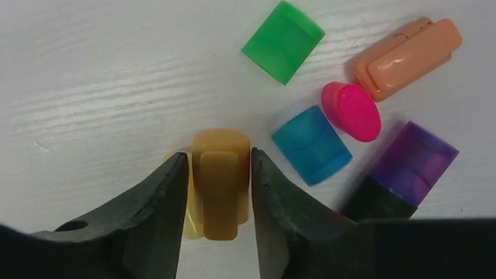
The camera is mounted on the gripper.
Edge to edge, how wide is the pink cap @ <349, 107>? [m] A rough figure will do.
0.02

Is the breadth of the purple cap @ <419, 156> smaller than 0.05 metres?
yes

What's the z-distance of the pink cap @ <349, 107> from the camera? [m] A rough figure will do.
0.14

